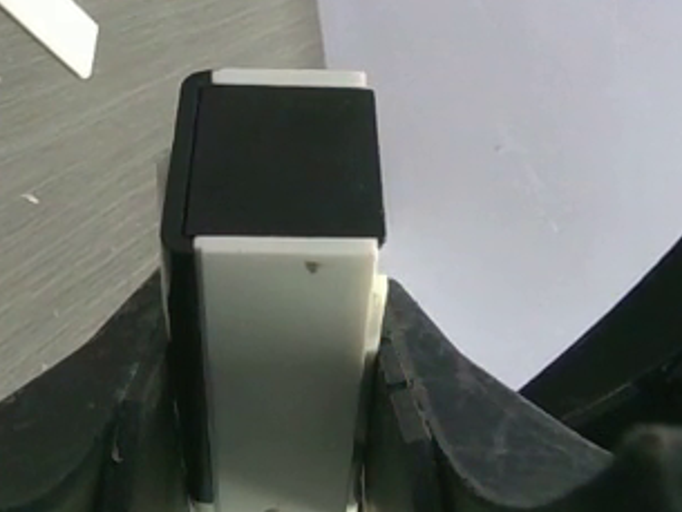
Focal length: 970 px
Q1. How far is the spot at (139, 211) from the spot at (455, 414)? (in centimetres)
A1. around 41.5cm

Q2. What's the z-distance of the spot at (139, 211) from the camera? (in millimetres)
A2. around 486mm

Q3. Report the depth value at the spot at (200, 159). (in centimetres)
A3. around 10.2cm

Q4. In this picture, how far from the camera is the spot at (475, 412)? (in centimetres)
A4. around 8.8cm

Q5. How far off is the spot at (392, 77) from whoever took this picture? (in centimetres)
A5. around 82.0cm

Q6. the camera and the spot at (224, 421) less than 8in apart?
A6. yep

